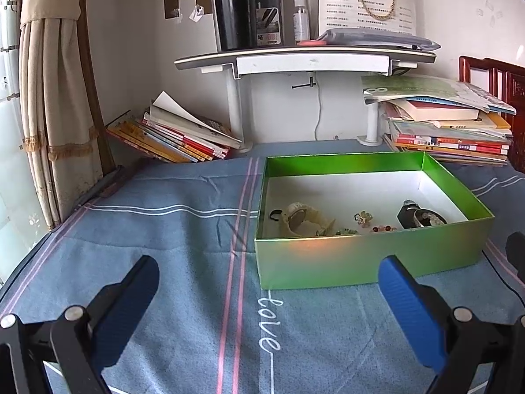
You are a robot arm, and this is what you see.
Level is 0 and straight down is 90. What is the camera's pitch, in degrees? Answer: 30°
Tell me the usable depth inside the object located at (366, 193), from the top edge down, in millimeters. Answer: 69 mm
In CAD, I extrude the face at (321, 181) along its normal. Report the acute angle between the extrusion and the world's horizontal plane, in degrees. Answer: 3°
